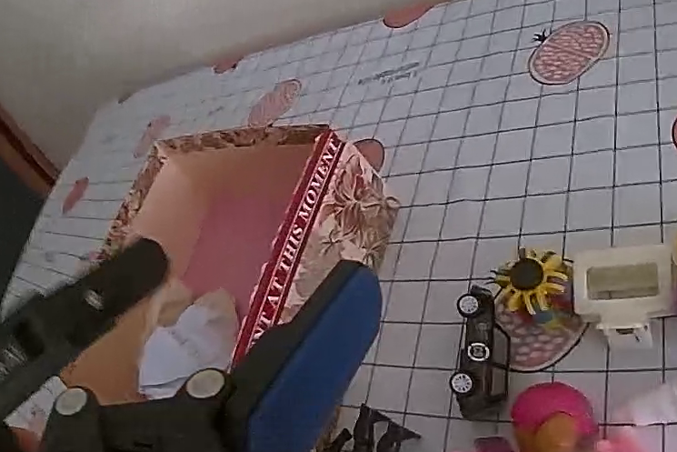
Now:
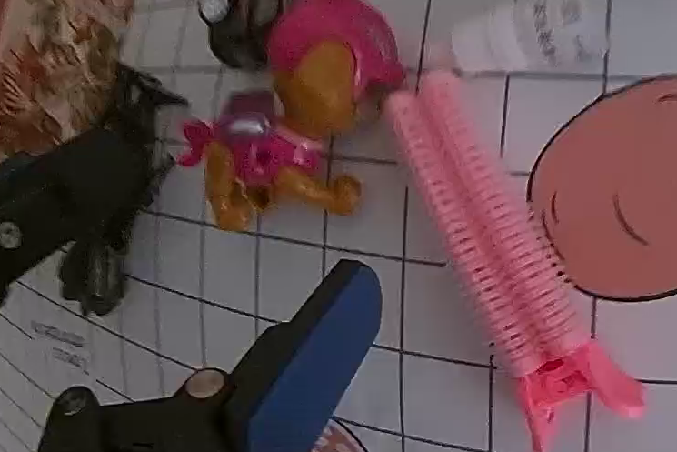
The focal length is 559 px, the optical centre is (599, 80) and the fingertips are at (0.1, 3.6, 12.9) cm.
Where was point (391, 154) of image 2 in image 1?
out of view
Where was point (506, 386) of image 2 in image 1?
out of view
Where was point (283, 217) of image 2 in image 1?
out of view
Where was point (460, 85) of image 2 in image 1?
[636, 432]
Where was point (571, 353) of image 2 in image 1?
out of view
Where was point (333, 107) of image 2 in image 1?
[564, 451]
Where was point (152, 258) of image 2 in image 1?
out of view
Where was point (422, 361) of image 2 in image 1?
out of view
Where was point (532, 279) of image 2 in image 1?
out of view
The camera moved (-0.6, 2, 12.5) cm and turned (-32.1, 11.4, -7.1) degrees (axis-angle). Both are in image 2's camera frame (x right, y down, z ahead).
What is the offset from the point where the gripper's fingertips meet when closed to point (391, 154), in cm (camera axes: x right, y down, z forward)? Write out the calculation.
In image 1: out of view, so can't triangulate
Depth by eye ~ 17.9 cm
Right of the camera ~ -7.1 cm
Down from the camera ~ 2.5 cm
From the fingertips = (right, down, depth) - fingertips = (-7.1, 2.5, 17.9) - (0.1, 3.6, 12.9) = (-7.2, -1.1, 5.0) cm
If I closed now, would that point be between the fingertips? no
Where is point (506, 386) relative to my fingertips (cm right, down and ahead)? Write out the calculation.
In image 1: out of view, so can't triangulate
Depth by eye ~ 15.3 cm
Right of the camera ~ -2.9 cm
Down from the camera ~ 9.5 cm
From the fingertips = (right, down, depth) - fingertips = (-2.9, 9.5, 15.3) - (0.1, 3.6, 12.9) = (-3.0, 5.9, 2.4) cm
If I closed now, would that point be between the fingertips? no
